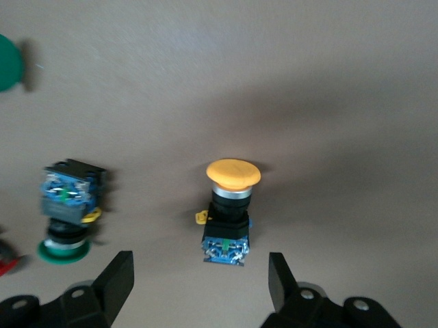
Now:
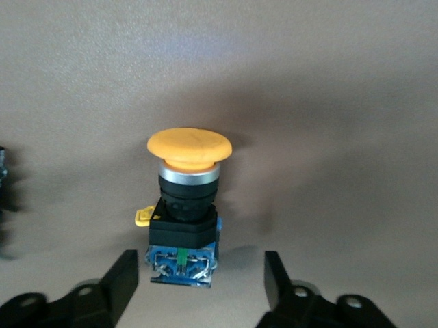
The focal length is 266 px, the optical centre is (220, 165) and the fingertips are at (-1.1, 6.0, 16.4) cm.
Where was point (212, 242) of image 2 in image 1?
[245, 235]
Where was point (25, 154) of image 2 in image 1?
[118, 174]
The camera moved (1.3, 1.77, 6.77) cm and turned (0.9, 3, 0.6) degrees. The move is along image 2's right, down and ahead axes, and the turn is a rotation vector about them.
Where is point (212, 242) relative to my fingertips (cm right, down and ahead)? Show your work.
Match in image 1: (245, 235)
Lens distortion: small
With the camera's turn undone = (245, 235) rotated by (-0.9, -3, -0.6) degrees = (232, 239)
Parallax in x = 232 − 212 = 20 px
Pixels from centre = 232 − 220 = 12 px
Depth = (focal length × move right − pixels from centre × move ahead) ÷ parallax = (266 × 1.3 − 12 × 6.77) ÷ 20 = (345.8 − 81.24) ÷ 20 = 264.56 ÷ 20 = 13.2 cm
Right of the camera = (x − centre x) × depth ÷ focal length = (212 − 220) × 13.2 ÷ 266 = -0.4 cm
Down from the camera = (y − centre y) × depth ÷ focal length = (242 − 165) × 13.2 ÷ 266 = 3.8 cm
From the fingertips = (right, down, depth) − fingertips = (-0.4, 3.8, 13.2) − (-1.1, 6.0, 16.4) = (0.7, -2.2, -3.2) cm
Between the fingers? no
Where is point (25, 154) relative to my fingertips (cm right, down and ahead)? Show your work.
Match in image 1: (118, 174)
Lens distortion: small
With the camera's turn undone = (118, 174) rotated by (-0.9, -3, -0.6) degrees = (102, 180)
Parallax in x = 102 − 25 = 77 px
Pixels from centre = 102 − 220 = -118 px
Depth = (focal length × move right − pixels from centre × move ahead) ÷ parallax = (266 × 1.3 − (-118) × 6.77) ÷ 77 = (345.8 − (-798.86)) ÷ 77 = 1144.66 ÷ 77 = 14.9 cm
Right of the camera ≈ -11.1 cm
Down from the camera ≈ -0.6 cm
From the fingertips = (right, down, depth) − fingertips = (-11.1, -0.6, 14.9) − (-1.1, 6.0, 16.4) = (-10.0, -6.6, -1.5) cm
Between the fingers? no
